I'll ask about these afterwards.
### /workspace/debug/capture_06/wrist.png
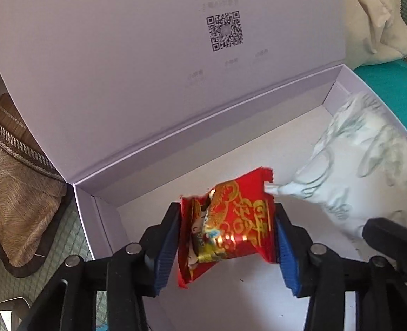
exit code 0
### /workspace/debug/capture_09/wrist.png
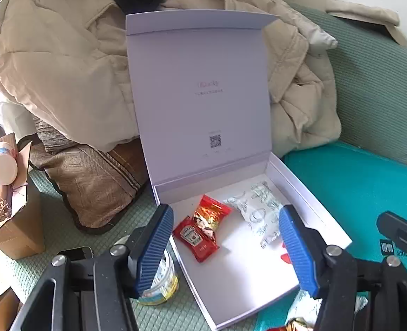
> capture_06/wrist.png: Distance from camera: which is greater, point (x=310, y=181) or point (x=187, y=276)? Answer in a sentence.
Of point (x=310, y=181) and point (x=187, y=276), the one farther from the camera is point (x=187, y=276).
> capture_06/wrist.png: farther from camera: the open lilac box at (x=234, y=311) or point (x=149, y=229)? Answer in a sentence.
Looking at the open lilac box at (x=234, y=311) and point (x=149, y=229), the one further back is the open lilac box at (x=234, y=311).
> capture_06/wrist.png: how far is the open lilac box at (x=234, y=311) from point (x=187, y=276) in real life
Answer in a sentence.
The distance separating point (x=187, y=276) and the open lilac box at (x=234, y=311) is roughly 5.4 cm.
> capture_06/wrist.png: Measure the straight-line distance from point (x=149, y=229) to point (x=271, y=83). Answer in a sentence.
The real-world distance between point (x=149, y=229) and point (x=271, y=83) is approximately 11.0 cm.
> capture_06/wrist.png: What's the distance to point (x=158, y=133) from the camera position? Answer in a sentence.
Along the camera's viewing axis, point (x=158, y=133) is 11.5 cm out.
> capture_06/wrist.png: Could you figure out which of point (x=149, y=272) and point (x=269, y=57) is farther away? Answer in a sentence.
Comparing point (x=149, y=272) with point (x=269, y=57), the object at greater depth is point (x=269, y=57).
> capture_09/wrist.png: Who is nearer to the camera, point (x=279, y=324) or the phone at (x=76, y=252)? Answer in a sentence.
Comparing point (x=279, y=324) and the phone at (x=76, y=252), the smaller distance from the camera belongs to point (x=279, y=324).
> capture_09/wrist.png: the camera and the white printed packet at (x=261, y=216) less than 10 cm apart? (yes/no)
no
